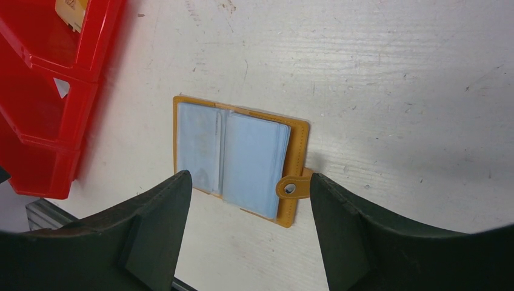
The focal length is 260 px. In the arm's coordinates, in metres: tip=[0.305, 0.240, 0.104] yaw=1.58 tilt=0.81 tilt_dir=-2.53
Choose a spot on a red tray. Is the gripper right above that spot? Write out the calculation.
Red tray: at (47, 53)
Where the gripper would land: (306, 145)
Offset right in the image: about -0.303 m
Offset up in the image: about 0.087 m
Image right, in the arm's axes = (cos(yaw), sin(yaw)) = (cos(1.58), sin(1.58)) = (-0.009, 1.000)
Image up, in the arm's axes = (-sin(yaw), cos(yaw)) = (-1.000, -0.009)
Move = offset right * image right + offset up * image up = -0.303 * (-0.009, 1.000) + 0.087 * (-1.000, -0.009) = (-0.084, -0.304) m
Target = tip + move = (0.305, 0.240) + (-0.084, -0.304) = (0.221, -0.064) m
Length of the move = sqrt((-0.084)^2 + (-0.304)^2) = 0.315 m
Lined up (within 0.02 m)? 0.315 >= 0.02, so no
